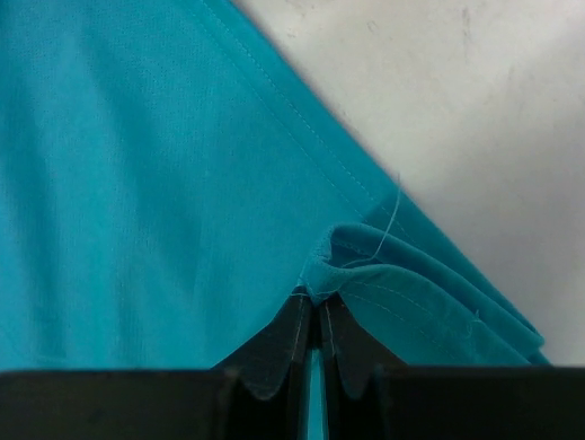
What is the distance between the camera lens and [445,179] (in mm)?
169

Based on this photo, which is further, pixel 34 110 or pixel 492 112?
pixel 34 110

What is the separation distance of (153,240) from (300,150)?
0.077m

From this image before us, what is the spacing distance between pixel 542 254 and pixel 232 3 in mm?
160

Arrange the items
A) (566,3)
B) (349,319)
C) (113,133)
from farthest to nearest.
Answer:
(113,133) > (566,3) > (349,319)

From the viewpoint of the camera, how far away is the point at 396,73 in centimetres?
17.3

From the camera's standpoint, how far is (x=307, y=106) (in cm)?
18.2

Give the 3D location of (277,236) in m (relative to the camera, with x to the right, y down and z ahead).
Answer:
(-0.006, 0.007, 0.188)

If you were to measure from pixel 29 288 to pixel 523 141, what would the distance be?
230 mm

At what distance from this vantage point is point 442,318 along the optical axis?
0.163 m

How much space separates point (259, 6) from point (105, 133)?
8.9 centimetres

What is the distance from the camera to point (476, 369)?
32 millimetres

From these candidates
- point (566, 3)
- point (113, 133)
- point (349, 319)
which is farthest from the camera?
point (113, 133)

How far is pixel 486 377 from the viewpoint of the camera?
0.031m

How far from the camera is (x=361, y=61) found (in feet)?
0.580

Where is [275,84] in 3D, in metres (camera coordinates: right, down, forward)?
(-0.007, -0.056, 0.186)

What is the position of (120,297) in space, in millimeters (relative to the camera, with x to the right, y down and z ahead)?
(-79, 35, 206)

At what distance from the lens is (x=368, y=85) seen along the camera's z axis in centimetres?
17.6

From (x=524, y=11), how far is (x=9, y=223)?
0.800 feet

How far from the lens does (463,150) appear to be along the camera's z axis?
0.167 meters

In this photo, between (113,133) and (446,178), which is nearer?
(446,178)

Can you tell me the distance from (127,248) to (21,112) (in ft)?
0.281
